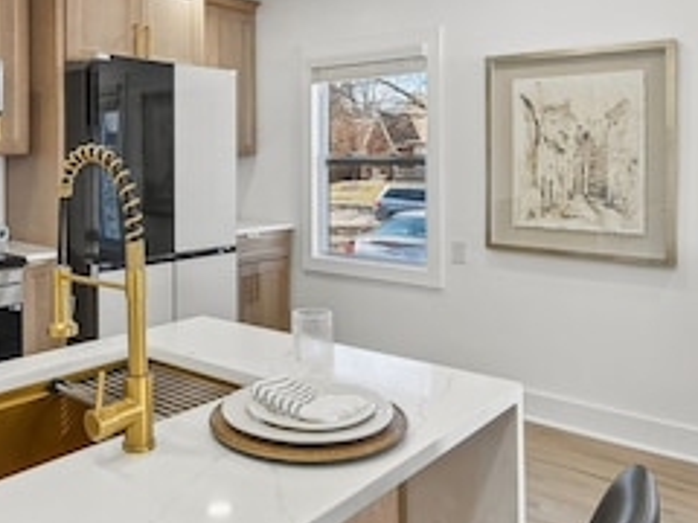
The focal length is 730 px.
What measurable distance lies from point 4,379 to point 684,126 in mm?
2979

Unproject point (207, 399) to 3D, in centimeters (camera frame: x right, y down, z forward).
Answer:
(-31, 28, 160)

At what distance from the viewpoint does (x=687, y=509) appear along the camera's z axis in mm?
3131

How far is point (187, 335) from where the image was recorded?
6.25 feet

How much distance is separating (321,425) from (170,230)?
2377 mm

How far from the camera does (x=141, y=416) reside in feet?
3.90

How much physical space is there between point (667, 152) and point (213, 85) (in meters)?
2.11

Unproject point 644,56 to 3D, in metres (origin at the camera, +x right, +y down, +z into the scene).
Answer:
(1.29, -0.95, 3.37)

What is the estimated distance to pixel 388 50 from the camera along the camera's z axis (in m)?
4.06

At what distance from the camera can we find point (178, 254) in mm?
3515

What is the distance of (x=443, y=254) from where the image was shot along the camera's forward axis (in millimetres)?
4066

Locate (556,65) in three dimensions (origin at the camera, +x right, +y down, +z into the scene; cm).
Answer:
(98, -97, 358)

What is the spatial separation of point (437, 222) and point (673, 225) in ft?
3.67

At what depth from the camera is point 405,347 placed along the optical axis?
431 cm

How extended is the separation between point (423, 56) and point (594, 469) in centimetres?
213

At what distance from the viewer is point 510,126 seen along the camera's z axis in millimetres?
3747

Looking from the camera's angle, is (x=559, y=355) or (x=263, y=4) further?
(x=263, y=4)

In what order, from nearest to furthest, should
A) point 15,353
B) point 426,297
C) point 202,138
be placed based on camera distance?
point 15,353, point 202,138, point 426,297

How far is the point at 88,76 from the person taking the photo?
3.04m

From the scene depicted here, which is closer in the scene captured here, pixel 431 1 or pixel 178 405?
pixel 178 405

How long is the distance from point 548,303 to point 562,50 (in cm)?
123

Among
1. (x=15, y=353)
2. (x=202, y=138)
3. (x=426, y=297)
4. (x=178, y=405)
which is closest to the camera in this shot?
(x=178, y=405)

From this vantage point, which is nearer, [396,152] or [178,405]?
[178,405]
